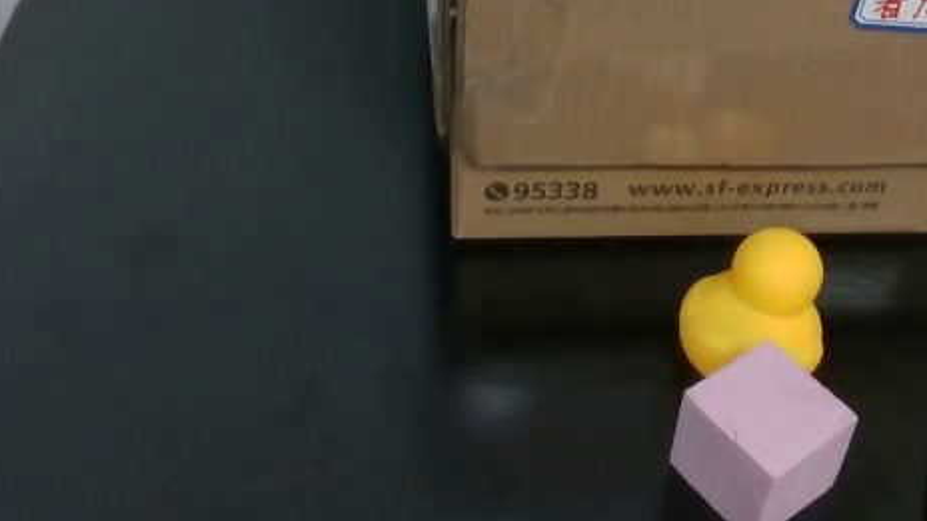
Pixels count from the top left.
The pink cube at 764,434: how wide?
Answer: Looks like 0.050 m.
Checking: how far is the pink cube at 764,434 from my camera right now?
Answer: The pink cube at 764,434 sits about 0.353 m away.
